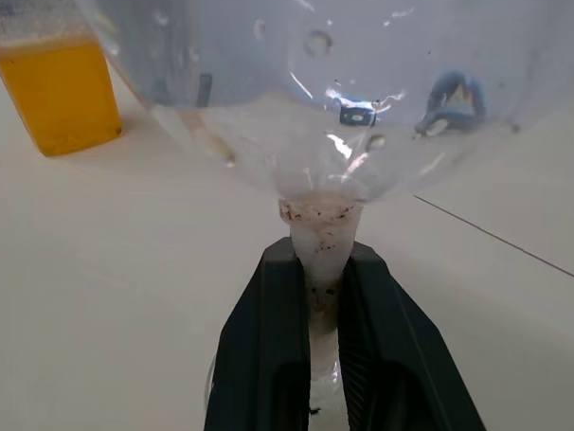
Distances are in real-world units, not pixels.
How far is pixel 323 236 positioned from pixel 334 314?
0.069ft

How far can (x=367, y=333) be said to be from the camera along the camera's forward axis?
0.065 m

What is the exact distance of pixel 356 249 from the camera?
82 mm

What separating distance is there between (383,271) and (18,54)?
22.0cm

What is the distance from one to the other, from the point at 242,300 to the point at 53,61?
202 millimetres

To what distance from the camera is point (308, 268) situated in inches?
2.97

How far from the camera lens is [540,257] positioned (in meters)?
0.174

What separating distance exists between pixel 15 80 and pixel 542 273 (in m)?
0.279

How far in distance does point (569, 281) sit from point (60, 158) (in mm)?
278

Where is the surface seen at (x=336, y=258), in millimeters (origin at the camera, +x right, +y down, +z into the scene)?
(10, 8, 74)

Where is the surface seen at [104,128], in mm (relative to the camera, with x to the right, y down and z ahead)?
(-116, -55, 232)

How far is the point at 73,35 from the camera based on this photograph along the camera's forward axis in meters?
0.196

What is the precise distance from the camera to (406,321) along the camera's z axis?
66 millimetres

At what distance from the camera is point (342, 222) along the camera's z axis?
0.222 ft

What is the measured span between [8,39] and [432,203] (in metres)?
0.236

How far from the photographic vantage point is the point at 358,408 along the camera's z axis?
0.068 metres

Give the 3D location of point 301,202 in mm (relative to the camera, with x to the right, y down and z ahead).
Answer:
(2, -2, 61)

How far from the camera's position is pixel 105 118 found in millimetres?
229
